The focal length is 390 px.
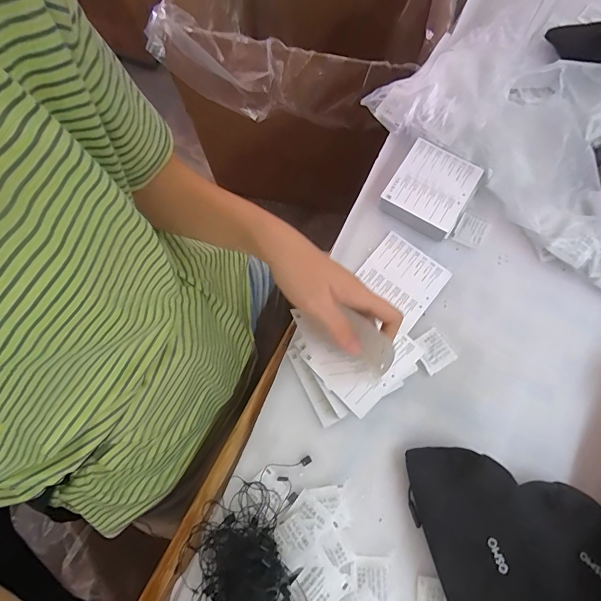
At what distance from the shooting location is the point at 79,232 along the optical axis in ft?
0.820

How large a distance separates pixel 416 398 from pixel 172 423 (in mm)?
255

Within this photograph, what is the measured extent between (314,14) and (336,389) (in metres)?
1.148

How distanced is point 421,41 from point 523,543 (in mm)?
1084

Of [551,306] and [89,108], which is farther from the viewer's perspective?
[551,306]

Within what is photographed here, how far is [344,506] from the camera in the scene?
38.6cm

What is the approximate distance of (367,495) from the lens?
0.389 m

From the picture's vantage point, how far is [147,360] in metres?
0.333

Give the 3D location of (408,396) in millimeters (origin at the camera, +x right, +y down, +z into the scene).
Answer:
(117, 104, 418)

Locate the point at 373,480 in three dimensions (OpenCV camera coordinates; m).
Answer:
(0.075, 0.183, 0.394)

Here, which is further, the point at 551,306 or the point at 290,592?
the point at 551,306

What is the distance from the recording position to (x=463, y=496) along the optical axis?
1.182 ft

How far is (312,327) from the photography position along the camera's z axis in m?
0.351

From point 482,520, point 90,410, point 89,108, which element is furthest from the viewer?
point 482,520

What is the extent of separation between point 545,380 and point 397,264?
8.21 inches

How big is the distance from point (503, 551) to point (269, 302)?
35.8cm

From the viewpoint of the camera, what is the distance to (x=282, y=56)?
79.1cm

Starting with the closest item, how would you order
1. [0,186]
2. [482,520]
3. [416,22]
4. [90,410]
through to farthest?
1. [0,186]
2. [90,410]
3. [482,520]
4. [416,22]

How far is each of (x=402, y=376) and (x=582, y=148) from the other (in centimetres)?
32.1

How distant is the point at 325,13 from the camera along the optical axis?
1086 mm

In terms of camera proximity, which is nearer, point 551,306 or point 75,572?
point 551,306

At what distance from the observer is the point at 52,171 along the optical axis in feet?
0.737

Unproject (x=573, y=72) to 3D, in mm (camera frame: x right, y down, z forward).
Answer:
(329, -275, 459)
